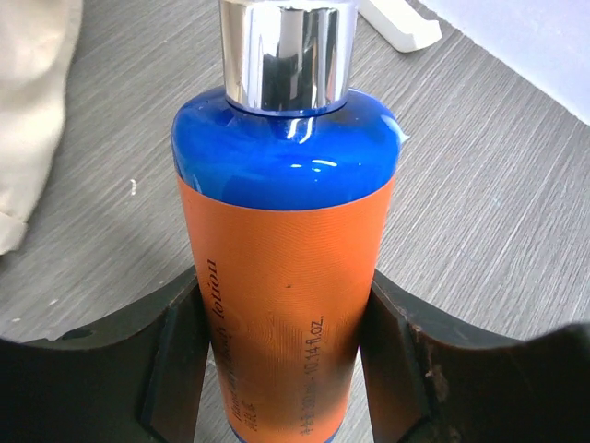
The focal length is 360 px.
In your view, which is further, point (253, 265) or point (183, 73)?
point (183, 73)

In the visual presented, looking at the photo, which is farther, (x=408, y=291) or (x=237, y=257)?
(x=408, y=291)

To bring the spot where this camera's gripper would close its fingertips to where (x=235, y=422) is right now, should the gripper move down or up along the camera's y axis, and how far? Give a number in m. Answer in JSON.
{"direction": "down", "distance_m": 0.057}

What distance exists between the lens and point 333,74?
2.95 inches

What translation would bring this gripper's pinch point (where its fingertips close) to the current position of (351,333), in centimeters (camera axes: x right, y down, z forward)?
(2.1, 1.5, -3.9)

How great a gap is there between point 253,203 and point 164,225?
19.4cm

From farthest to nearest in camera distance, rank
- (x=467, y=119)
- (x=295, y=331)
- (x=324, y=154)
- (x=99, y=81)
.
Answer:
(x=467, y=119) > (x=99, y=81) > (x=295, y=331) > (x=324, y=154)

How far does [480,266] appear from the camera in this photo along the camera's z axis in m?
0.280

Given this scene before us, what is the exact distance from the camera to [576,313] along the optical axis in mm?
281

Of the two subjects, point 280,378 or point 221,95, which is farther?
point 280,378

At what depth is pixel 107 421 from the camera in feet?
0.215

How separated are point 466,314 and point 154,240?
230mm

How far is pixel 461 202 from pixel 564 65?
0.224 metres

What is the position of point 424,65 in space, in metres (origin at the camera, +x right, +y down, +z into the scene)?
(0.127, -0.150, 0.339)

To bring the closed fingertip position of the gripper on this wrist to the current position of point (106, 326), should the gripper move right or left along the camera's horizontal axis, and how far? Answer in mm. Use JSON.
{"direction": "left", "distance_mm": 40}

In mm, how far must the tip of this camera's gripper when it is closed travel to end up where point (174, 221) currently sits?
131

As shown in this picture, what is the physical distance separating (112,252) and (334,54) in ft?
0.707

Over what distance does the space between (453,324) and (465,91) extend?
0.320 meters

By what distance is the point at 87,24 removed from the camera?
0.955 feet

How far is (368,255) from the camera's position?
93mm

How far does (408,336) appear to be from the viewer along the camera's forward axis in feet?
0.261

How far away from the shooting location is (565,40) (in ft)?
1.187

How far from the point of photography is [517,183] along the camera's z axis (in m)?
0.312

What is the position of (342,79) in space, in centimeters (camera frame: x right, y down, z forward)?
(1.1, -3.1, 7.8)

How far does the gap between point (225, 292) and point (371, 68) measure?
0.971 ft

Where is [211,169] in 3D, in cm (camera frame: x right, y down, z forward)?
(-1.6, -1.1, 7.4)

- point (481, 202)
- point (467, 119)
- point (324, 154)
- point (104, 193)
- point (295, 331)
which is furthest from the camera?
point (467, 119)
